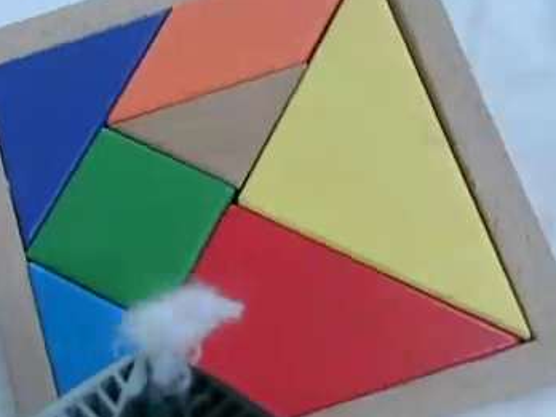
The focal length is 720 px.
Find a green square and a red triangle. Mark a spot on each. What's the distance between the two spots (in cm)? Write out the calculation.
Green square: at (130, 214), depth ≈ 16.5 cm
Red triangle: at (336, 321), depth ≈ 15.6 cm
Gap in the image plane ≈ 5.1 cm
Depth gap = 16.5 − 15.6 = 0.9 cm
Distance = √(gap in the image plane² + depth gap²) = √(5.1² + 0.9²) = 5.2 cm
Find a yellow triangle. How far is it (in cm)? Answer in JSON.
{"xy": [374, 166], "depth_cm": 16.4}
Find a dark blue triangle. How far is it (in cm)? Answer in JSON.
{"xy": [50, 103], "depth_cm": 17.5}
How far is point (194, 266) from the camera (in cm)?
16.1
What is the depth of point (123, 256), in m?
0.163
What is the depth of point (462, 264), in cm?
15.7
